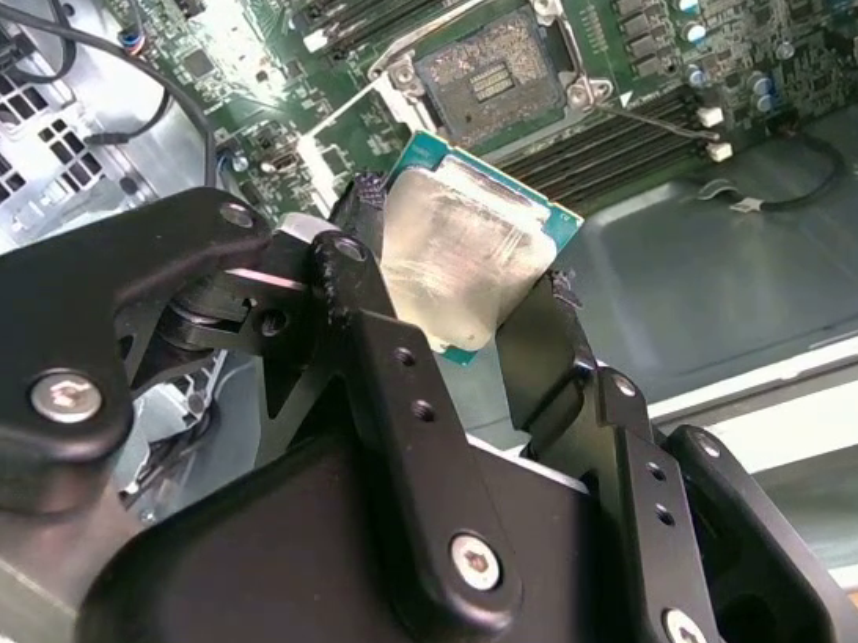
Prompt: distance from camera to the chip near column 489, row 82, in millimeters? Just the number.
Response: 299

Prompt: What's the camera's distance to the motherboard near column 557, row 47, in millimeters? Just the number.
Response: 288

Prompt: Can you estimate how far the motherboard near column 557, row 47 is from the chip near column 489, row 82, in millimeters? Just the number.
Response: 34

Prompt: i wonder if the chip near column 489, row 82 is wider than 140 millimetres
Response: no

